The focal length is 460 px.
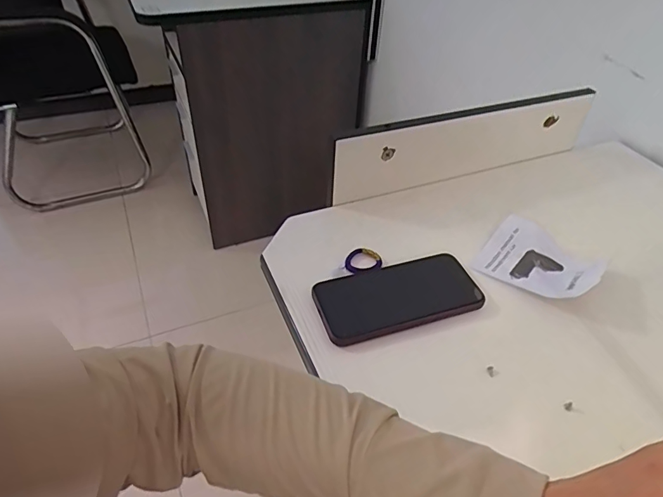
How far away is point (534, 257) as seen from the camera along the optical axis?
20.36 inches

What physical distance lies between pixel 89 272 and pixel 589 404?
1899 mm

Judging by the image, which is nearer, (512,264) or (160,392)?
(160,392)

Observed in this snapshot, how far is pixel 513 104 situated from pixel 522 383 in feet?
1.21

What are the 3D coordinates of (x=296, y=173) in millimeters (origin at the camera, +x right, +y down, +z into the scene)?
(-129, -276, 1702)

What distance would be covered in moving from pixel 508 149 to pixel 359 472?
0.53 meters

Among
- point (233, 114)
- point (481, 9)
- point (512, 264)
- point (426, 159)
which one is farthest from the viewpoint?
point (233, 114)

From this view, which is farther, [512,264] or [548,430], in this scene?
[512,264]

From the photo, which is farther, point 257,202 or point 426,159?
point 257,202

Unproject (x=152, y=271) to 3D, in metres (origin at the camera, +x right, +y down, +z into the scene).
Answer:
(-0.713, 0.090, 1.845)

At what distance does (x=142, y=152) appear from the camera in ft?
6.06

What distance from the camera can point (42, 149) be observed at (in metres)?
1.93

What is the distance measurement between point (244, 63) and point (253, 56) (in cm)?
3.2

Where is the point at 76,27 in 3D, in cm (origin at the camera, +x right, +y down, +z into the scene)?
(-84.3, -73.0, 153.2)

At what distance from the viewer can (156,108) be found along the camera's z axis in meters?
2.31

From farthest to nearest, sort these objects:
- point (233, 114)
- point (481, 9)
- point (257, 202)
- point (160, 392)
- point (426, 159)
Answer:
point (257, 202), point (233, 114), point (481, 9), point (426, 159), point (160, 392)

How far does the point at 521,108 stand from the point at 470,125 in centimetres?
8.3

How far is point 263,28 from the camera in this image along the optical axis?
104.3cm

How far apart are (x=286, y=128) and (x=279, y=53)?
36.5 cm

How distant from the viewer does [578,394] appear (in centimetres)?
39.6

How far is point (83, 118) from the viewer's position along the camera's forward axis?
1930mm

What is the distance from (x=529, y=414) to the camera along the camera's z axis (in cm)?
38.5

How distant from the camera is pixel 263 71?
1235 mm
